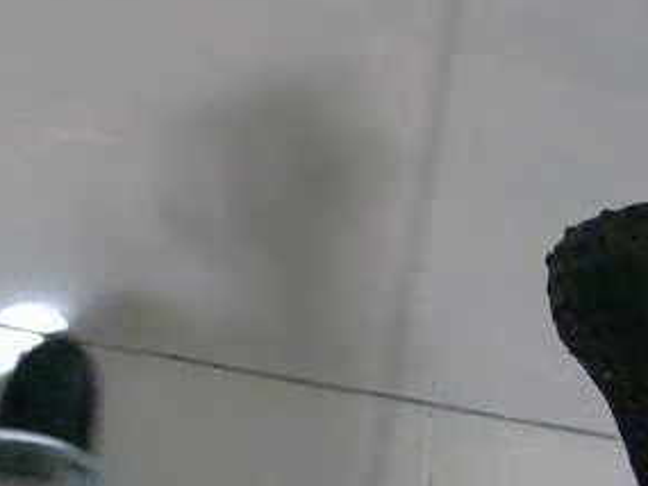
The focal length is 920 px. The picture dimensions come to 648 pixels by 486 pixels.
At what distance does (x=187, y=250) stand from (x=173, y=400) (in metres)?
0.098

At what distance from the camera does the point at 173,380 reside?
0.600 metres

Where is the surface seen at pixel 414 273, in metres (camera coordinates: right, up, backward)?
(0.058, -0.019, -0.632)

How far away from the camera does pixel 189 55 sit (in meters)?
0.603

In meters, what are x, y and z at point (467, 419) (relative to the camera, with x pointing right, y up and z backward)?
(0.092, -0.116, -0.639)

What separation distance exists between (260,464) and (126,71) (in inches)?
10.83

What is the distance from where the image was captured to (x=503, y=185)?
2.109ft

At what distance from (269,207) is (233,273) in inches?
1.98

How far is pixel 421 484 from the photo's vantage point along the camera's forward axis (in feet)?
2.081

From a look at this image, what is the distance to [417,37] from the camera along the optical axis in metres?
0.633

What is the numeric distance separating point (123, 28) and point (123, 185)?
10.6 centimetres

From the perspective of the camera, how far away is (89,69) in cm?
58.8

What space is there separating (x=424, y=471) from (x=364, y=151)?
0.712 feet

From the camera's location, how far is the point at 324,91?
620 mm

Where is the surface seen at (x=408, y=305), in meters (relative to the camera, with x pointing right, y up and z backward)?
(0.053, -0.041, -0.631)

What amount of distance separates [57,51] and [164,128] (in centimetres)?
8.8

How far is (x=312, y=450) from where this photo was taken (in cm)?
62.0

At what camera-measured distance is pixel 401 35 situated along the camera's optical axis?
2.068ft
